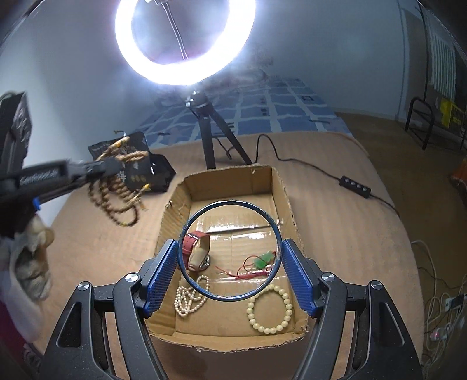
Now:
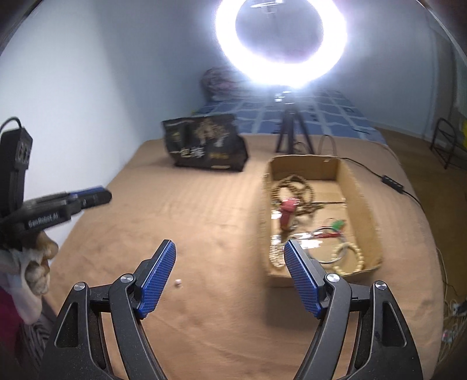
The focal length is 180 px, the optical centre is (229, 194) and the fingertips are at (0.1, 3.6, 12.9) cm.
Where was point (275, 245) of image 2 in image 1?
[180, 288]
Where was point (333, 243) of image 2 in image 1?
[253, 286]
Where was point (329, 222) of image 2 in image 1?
[253, 255]
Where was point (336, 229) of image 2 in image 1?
[260, 266]
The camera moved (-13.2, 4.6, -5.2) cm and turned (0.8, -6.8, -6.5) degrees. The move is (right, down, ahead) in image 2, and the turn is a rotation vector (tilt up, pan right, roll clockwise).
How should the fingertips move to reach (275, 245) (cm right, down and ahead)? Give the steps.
Match in image 1: (180, 288)
Lens distortion: too large to triangulate
Depth ≈ 27.9 cm
Right of the camera ≈ 7.4 cm
Down from the camera ≈ 8.2 cm
From the fingertips = (right, down, depth) − fingertips = (7.4, 8.2, 27.9) − (0.1, 3.6, 12.9) = (7.3, 4.6, 15.0) cm
Would closing now pinch that exact spot? no
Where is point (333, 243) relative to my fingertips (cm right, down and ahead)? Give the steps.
Match in image 1: (253, 286)
Lens distortion: too large to triangulate
Depth ≈ 26.1 cm
Right of the camera ≈ 17.5 cm
Down from the camera ≈ 8.3 cm
From the fingertips = (right, down, depth) − fingertips = (17.5, 8.3, 26.1) − (0.1, 3.6, 12.9) = (17.4, 4.7, 13.2) cm
Would closing now pinch that exact spot? no
